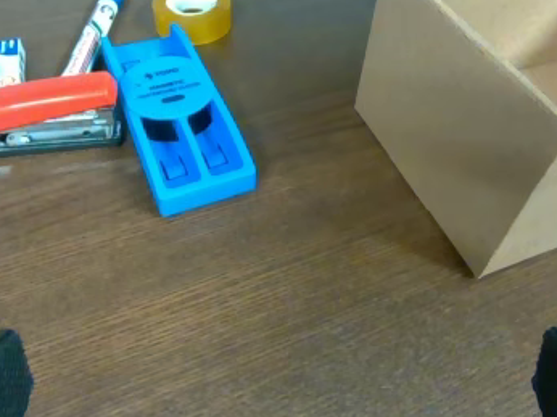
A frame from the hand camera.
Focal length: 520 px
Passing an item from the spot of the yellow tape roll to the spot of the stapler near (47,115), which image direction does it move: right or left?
Left.
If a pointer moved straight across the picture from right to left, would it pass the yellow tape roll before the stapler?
Yes.
